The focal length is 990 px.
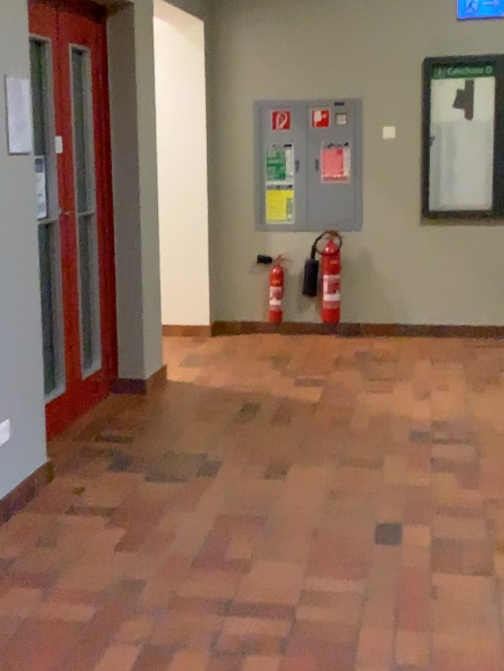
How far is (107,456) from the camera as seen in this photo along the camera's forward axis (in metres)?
4.66

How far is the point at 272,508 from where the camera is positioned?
3979 millimetres

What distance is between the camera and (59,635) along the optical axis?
9.73ft

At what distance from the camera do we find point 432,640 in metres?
2.93

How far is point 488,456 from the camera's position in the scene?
15.0 ft

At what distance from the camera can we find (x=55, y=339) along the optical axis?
4.58m

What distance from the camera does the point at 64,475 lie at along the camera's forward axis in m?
4.38
